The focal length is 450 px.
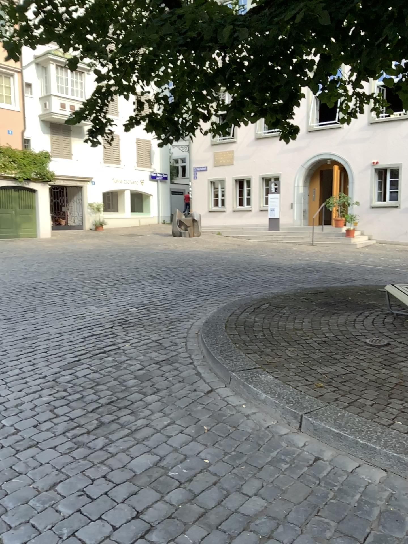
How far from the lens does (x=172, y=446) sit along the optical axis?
8.82 feet

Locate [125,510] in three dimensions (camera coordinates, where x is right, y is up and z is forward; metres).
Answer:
(-0.38, -1.14, 2.14)

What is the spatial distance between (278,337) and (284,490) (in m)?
2.35

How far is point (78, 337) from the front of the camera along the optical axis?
4.80m

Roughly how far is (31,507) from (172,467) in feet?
2.37

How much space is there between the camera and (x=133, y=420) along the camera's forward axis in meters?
3.01

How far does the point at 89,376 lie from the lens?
3.81 meters

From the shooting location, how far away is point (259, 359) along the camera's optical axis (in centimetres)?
392

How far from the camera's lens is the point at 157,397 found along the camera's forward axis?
338cm

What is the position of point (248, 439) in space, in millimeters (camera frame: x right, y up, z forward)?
(265, -1026, 2734)

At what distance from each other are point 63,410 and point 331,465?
1840mm

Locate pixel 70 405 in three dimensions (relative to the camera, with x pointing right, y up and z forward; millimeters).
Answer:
(-971, -976, 3254)

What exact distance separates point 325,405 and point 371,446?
47cm

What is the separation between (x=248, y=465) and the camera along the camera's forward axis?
248 centimetres

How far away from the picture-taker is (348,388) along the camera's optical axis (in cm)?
326

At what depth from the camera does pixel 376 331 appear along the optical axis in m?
4.70
